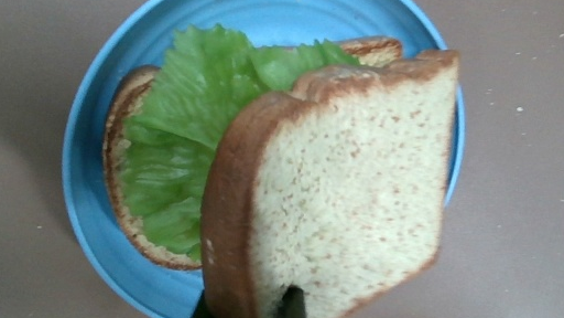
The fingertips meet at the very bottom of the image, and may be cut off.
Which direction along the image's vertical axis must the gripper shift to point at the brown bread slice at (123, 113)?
up

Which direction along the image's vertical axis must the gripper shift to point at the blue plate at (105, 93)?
up

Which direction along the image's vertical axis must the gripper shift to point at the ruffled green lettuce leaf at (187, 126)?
up

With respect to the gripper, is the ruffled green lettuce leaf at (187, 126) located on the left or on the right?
left

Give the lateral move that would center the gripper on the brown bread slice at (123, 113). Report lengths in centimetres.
left 5.4 centimetres

